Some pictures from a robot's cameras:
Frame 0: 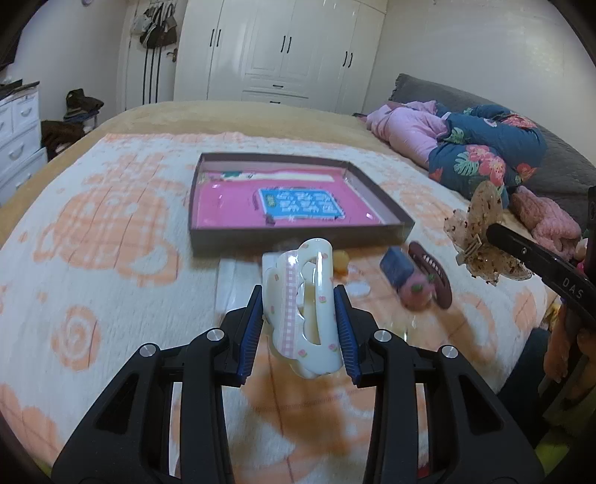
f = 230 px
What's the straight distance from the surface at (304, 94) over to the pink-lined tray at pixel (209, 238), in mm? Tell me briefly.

Roughly 2758 mm in a straight line.

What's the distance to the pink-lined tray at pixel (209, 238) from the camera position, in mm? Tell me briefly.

Somewhere near 215 mm.

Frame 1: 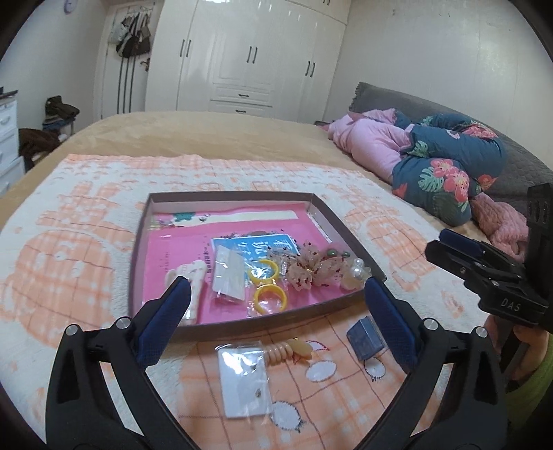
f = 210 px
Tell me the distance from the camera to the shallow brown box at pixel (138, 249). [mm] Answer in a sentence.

It's 209 mm away.

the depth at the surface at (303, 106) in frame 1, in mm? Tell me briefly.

Approximately 2571 mm.

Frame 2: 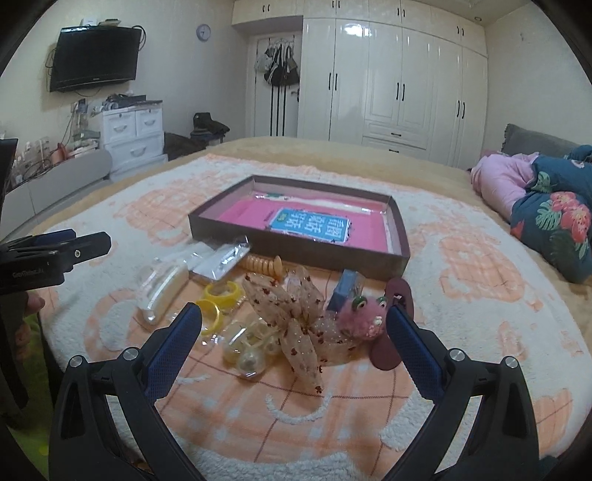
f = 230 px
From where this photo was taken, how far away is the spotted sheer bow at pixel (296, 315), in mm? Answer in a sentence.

It's about 175 mm away.

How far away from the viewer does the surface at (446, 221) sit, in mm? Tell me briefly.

Somewhere near 416 mm.

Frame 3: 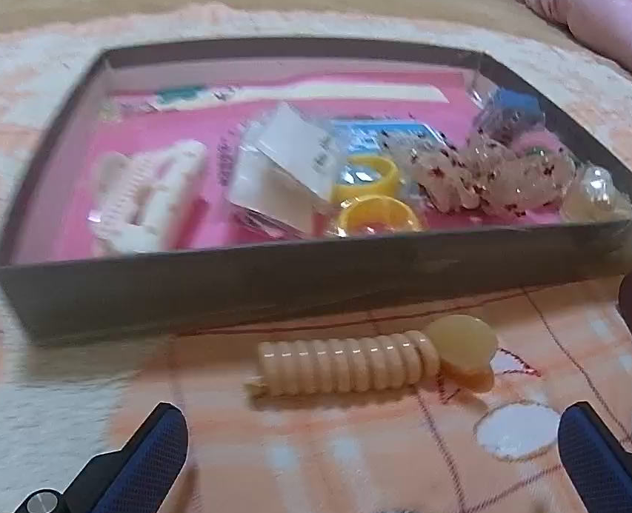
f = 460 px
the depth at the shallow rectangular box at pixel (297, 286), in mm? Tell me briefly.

Approximately 153 mm.

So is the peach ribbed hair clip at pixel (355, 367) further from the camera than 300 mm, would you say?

nope

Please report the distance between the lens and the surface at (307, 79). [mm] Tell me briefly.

Somewhere near 323 mm.

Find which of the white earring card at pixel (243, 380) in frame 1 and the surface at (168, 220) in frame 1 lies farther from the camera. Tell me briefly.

Farther: the surface at (168, 220) in frame 1

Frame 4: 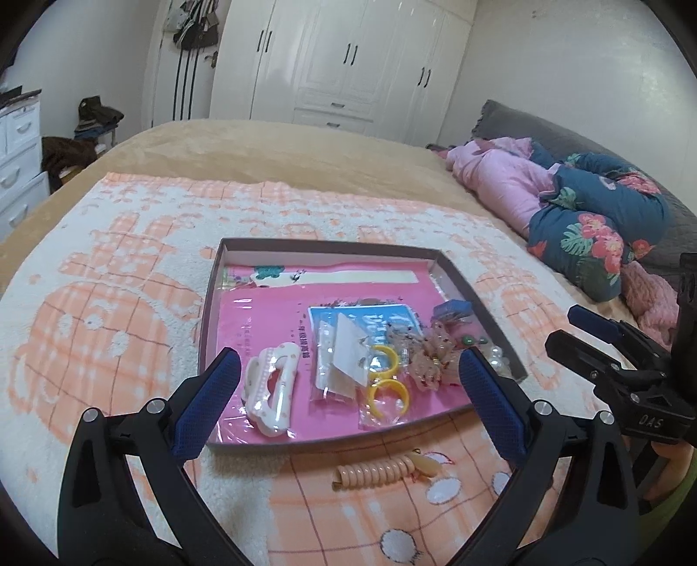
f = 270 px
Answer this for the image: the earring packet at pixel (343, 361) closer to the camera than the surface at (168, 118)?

yep

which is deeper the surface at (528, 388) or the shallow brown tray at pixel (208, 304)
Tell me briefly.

The surface at (528, 388), by depth.

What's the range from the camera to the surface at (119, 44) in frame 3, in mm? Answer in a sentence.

Its depth is about 387 mm.

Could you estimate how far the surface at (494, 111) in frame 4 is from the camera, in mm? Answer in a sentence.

It's about 1602 mm away.

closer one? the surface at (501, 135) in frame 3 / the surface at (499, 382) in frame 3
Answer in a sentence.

The surface at (499, 382) in frame 3 is the nearer one.

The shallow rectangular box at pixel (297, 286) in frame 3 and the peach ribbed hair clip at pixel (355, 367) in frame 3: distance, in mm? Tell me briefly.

~34 mm

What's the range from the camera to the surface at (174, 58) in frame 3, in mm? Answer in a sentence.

The camera is 295 mm from the surface at (174, 58) in frame 3.

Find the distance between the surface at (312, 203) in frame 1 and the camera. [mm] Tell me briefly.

Approximately 411 mm.

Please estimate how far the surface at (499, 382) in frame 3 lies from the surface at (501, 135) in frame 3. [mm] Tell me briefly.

approx 155 mm

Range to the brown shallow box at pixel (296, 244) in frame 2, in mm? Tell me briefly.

269 mm, roughly.

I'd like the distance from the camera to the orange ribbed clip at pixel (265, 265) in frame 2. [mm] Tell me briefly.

Roughly 256 mm.

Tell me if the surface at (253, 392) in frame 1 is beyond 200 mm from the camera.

nope

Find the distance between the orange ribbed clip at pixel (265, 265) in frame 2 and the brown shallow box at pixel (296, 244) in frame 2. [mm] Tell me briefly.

Around 44 mm, point to point.

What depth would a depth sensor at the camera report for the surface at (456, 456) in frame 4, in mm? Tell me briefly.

Close to 181 mm.

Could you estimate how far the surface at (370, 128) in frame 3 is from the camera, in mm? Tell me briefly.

Depth: 276 mm.

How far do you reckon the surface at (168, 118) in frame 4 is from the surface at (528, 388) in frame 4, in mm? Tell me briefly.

Best guess: 3470 mm.

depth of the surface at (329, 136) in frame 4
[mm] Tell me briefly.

1196 mm, roughly.

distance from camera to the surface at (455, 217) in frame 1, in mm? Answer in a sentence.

The surface at (455, 217) in frame 1 sits about 532 mm away.

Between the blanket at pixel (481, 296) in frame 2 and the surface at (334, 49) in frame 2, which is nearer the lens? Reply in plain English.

The blanket at pixel (481, 296) in frame 2, by the look of it.

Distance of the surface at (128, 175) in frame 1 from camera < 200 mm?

nope

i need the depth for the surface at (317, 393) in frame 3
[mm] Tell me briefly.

Depth: 141 mm.

